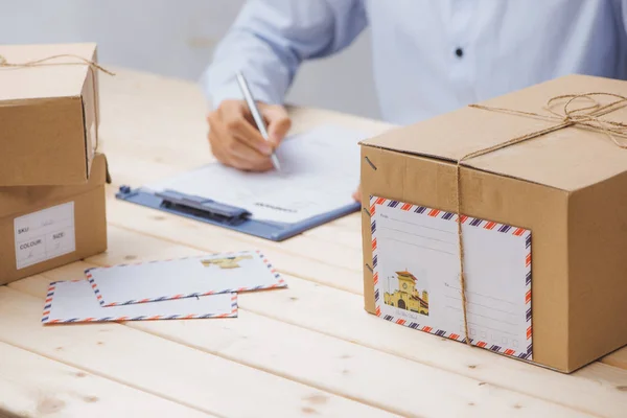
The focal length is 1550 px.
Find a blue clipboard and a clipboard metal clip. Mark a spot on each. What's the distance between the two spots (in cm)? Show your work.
Blue clipboard: pixel (226, 213), depth: about 171.5 cm
Clipboard metal clip: pixel (203, 207), depth: about 173.8 cm
Difference across the image: about 2.8 cm
Depth difference = 173.8 - 171.5 = 2.3 cm
Straight-line distance = sqrt(difference across the image^2 + depth difference^2) = sqrt(2.8^2 + 2.3^2) = 3.6 cm
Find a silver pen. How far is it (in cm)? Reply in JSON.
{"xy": [256, 115], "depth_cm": 191.6}
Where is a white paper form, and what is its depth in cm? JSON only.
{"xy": [291, 186], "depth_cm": 181.8}
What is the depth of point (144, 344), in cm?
145.3
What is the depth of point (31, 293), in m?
1.564
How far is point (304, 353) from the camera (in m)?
1.431
